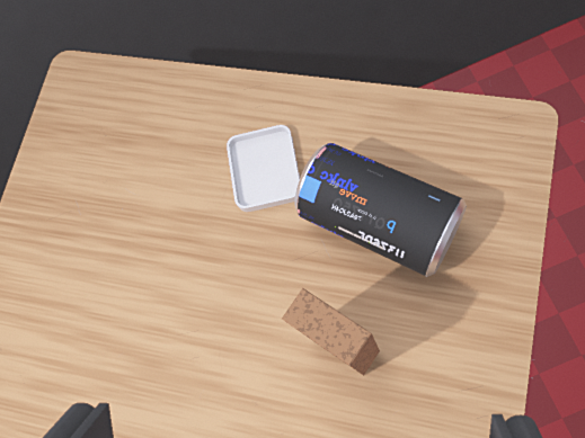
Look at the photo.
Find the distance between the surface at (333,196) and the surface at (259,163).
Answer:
112 millimeters
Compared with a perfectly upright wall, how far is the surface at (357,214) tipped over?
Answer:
54°
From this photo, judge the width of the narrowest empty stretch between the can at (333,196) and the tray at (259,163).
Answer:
13 millimeters
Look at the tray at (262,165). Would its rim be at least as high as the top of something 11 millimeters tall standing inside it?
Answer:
no
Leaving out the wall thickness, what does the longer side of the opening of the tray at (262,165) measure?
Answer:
68 millimeters
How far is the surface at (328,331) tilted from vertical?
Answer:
90°
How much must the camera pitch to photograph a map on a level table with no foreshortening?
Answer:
22°
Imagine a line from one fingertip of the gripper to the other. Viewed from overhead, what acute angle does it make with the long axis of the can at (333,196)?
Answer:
26°
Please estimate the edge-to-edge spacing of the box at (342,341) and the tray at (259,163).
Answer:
107 millimeters
